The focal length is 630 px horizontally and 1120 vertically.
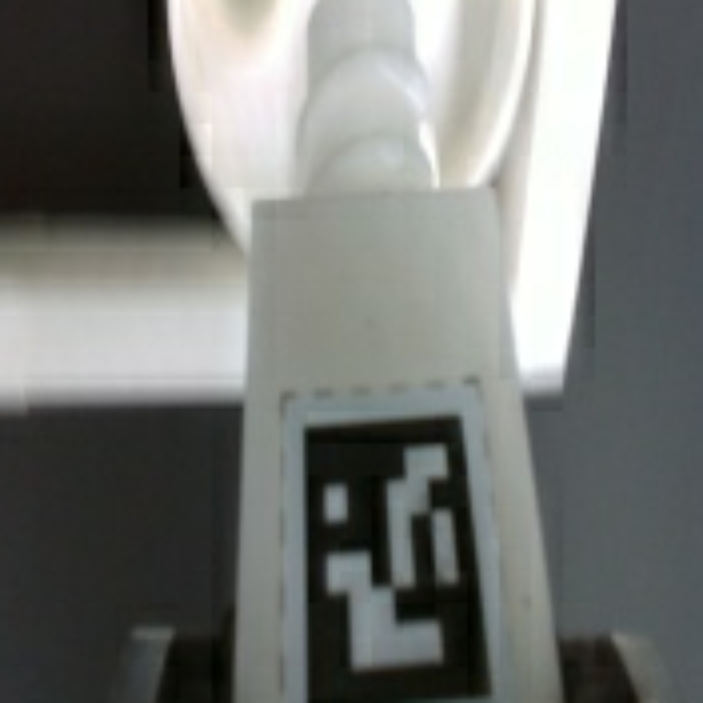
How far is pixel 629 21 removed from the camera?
21.5 cm

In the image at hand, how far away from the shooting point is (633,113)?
222 mm

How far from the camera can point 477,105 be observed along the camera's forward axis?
200 mm

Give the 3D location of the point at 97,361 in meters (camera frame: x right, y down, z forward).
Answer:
(-0.077, 0.002, 0.191)

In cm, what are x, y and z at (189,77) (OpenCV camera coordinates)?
(-4.5, -4.3, 17.4)

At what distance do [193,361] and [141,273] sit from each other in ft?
0.07

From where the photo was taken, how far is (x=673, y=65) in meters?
0.22

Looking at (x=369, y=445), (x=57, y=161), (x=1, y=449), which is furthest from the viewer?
(x=1, y=449)

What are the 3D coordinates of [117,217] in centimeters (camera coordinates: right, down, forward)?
(-7.8, -2.5, 21.1)

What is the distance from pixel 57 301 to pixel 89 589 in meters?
0.08

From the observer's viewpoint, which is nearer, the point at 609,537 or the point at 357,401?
the point at 357,401

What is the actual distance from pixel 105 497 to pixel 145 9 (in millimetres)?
102

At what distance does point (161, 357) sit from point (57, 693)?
11.5 centimetres

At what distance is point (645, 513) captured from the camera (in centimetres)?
26.5

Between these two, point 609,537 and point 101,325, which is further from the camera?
point 609,537

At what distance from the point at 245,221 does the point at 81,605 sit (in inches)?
4.81

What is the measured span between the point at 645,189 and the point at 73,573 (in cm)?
22.7

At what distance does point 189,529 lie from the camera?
243 mm

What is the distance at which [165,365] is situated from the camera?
0.19 m

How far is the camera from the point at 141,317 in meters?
0.19

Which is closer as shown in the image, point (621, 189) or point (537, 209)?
point (537, 209)

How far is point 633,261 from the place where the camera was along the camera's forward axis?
0.24 meters

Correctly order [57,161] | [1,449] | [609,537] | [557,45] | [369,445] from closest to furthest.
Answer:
[369,445], [557,45], [57,161], [1,449], [609,537]
